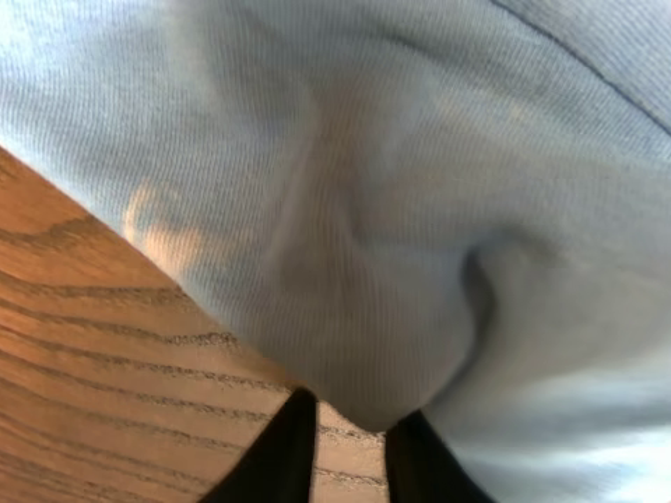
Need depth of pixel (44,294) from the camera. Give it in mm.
Approx. 104 mm.
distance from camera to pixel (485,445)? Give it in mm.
Approx. 101 mm.
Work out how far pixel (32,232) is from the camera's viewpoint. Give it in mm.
Approx. 100 mm.
